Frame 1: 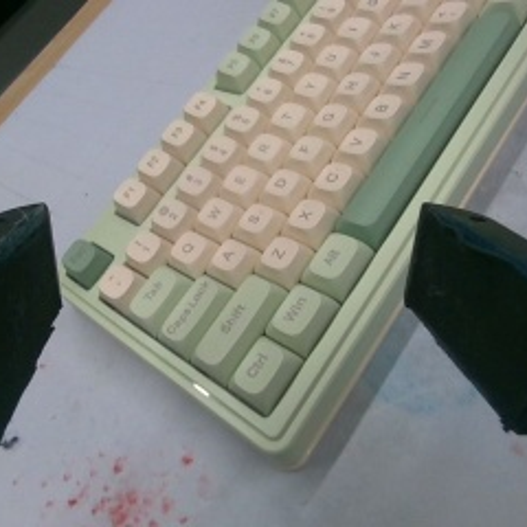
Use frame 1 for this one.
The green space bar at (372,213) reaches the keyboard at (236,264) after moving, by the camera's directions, 4.9 cm left, 1.8 cm down and 1.2 cm forward.
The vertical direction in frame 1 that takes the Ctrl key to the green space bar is up.
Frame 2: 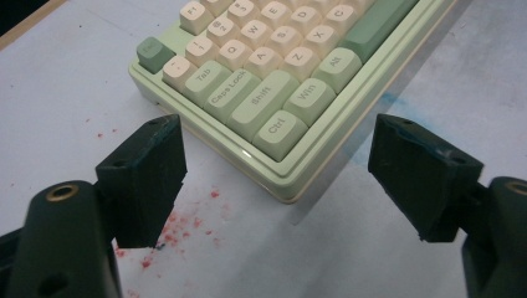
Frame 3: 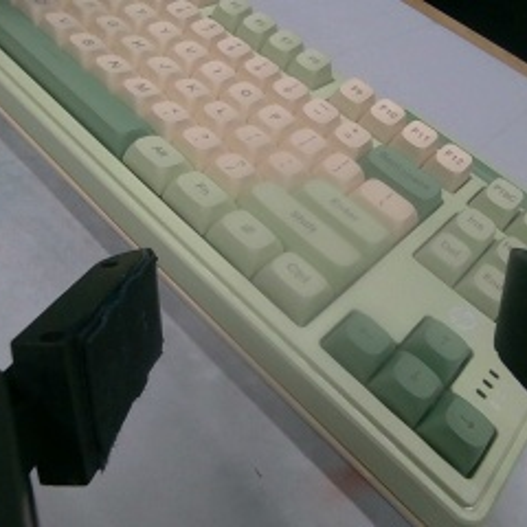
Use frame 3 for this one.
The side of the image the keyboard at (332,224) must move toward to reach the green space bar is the left.
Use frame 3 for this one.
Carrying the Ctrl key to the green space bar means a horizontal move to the left in the frame.
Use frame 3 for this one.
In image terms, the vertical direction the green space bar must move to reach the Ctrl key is down.
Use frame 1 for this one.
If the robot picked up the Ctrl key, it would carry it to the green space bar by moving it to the right in the frame.
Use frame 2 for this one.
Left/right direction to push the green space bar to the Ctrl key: left.
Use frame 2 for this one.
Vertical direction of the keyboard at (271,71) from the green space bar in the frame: down
